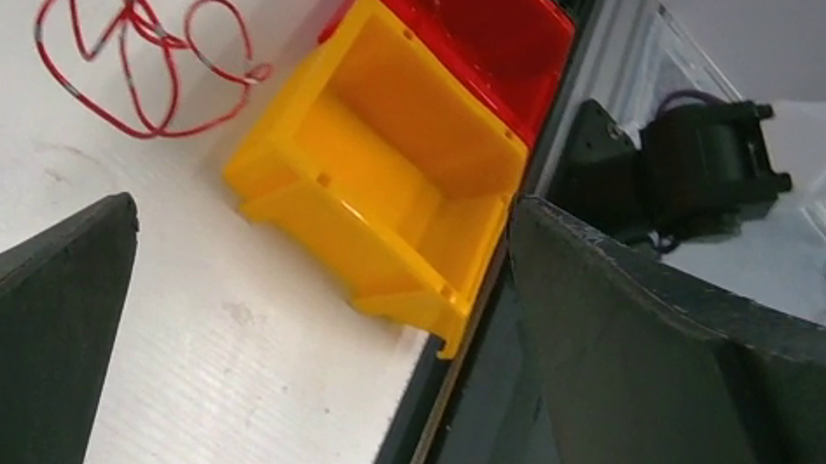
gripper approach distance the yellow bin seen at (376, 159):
0.19 metres.
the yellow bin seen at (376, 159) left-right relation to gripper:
Right.
